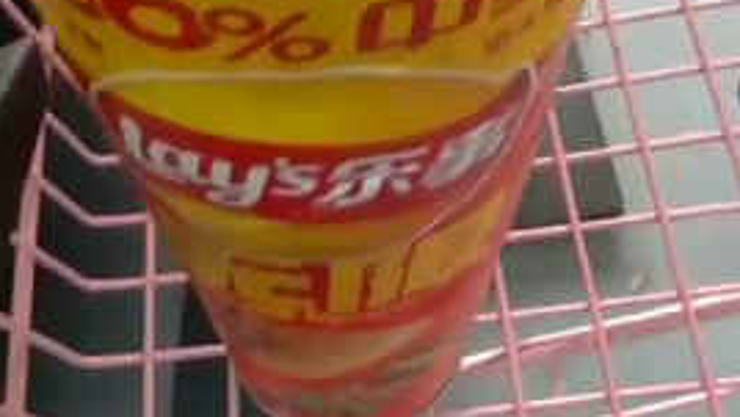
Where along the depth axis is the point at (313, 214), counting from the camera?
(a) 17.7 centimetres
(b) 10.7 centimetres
(b) 10.7 centimetres
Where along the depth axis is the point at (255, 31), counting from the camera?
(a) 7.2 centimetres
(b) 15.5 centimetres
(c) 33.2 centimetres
(a) 7.2 centimetres
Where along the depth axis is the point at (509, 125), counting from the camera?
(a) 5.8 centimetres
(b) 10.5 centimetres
(b) 10.5 centimetres
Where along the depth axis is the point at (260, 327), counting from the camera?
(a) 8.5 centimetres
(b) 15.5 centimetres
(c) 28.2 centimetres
(b) 15.5 centimetres
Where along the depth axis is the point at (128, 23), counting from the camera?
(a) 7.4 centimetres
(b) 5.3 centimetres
(a) 7.4 centimetres
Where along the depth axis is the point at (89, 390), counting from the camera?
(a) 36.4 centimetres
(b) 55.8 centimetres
(a) 36.4 centimetres
